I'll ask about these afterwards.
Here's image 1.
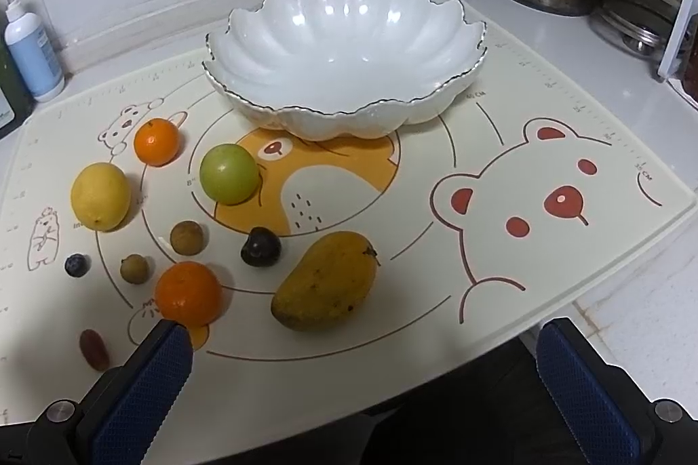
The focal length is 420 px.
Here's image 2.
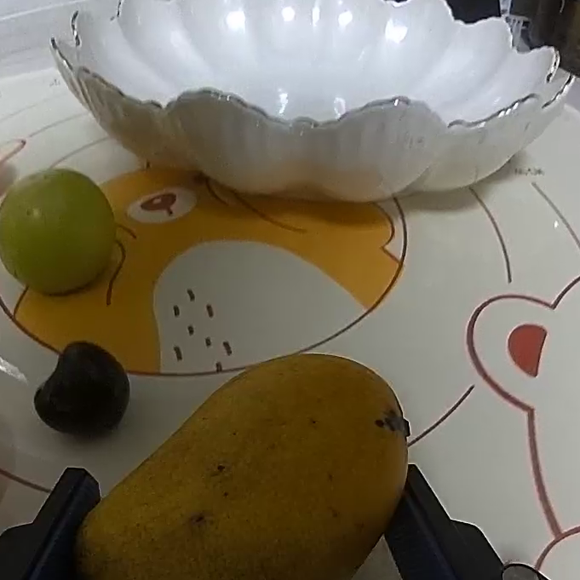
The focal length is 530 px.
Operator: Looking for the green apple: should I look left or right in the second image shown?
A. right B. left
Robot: B. left
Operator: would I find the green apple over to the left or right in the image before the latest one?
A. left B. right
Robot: A. left
